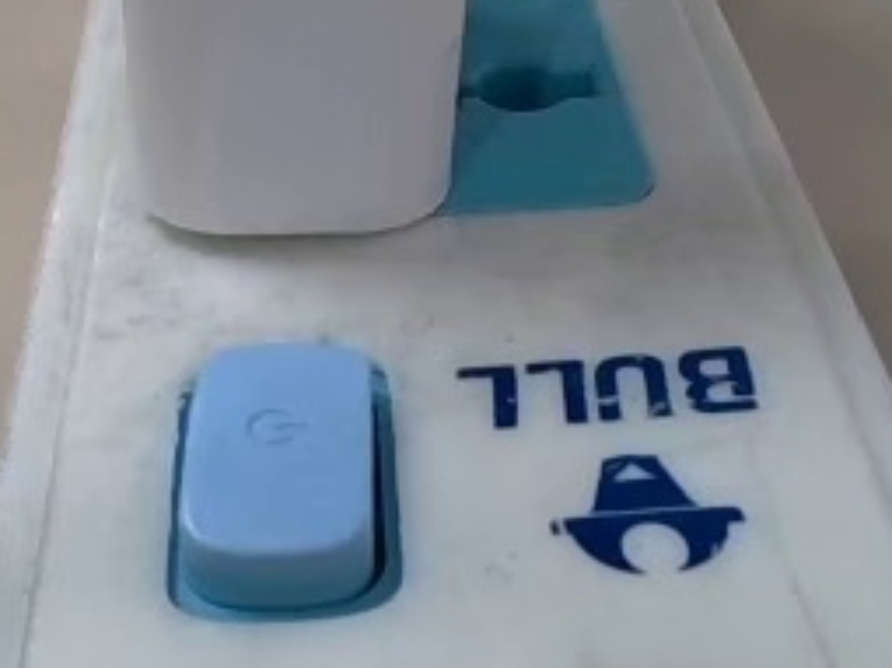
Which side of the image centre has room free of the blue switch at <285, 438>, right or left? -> Right.
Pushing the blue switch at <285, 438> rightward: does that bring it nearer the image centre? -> Yes.
